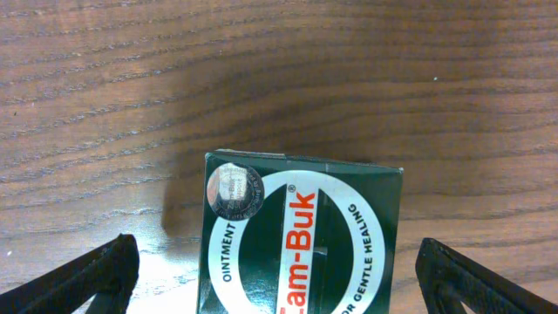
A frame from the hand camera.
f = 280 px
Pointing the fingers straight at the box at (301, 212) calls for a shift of 0.008 m to the right and 0.019 m up.
